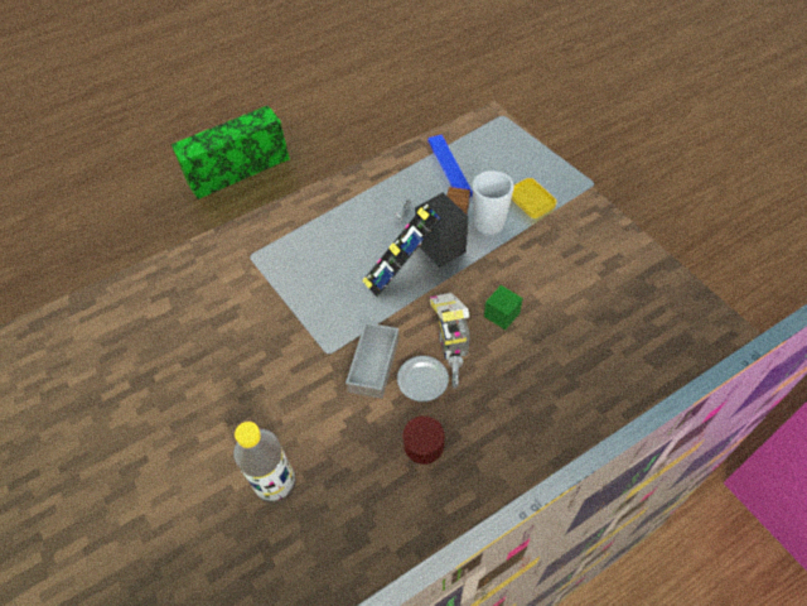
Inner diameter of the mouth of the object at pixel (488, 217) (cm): 6.6
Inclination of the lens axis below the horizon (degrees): 55
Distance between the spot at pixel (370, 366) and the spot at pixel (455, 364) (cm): 14.4
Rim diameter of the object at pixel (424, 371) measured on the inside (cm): 7.5
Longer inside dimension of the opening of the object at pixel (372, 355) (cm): 11.3
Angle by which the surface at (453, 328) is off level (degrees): 0
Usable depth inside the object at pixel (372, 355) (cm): 2.9
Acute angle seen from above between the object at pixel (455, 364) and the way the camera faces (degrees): 7
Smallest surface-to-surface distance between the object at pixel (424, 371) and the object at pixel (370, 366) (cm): 1.7
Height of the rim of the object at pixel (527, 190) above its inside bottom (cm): 1.0
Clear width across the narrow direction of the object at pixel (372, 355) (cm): 5.3
